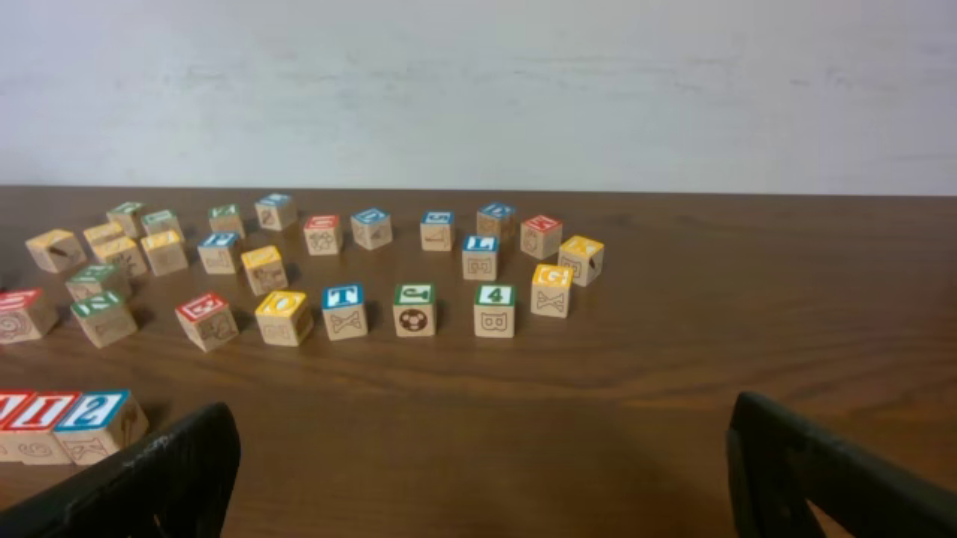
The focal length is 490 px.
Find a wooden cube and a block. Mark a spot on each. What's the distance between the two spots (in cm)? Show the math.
Wooden cube: pixel (494, 296), depth ≈ 36.7 cm
Block: pixel (105, 425), depth ≈ 27.0 cm
Gap in the image plane ≈ 23.2 cm
Depth gap = 36.7 − 27.0 = 9.7 cm
Distance = √(gap in the image plane² + depth gap²) = √(23.2² + 9.7²) = 25.1 cm
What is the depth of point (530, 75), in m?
0.544
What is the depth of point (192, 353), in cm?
36.6
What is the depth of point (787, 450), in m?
0.076
